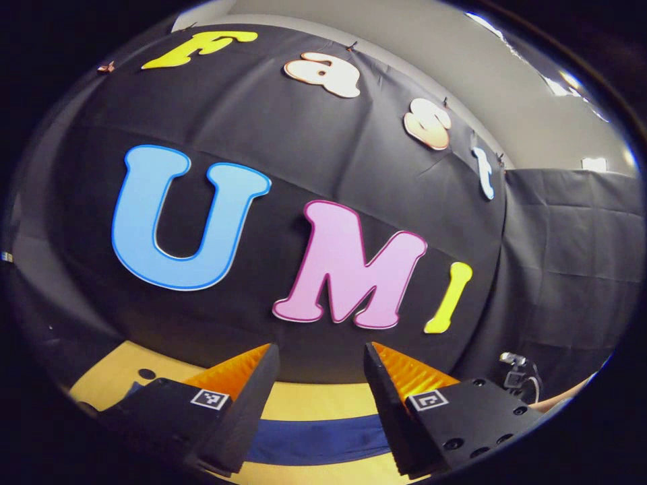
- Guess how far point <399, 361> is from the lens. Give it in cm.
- 10.6 centimetres
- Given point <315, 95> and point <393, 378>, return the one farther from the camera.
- point <315, 95>
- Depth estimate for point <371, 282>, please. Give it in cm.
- 50.9 centimetres
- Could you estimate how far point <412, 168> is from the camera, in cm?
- 52.3 centimetres
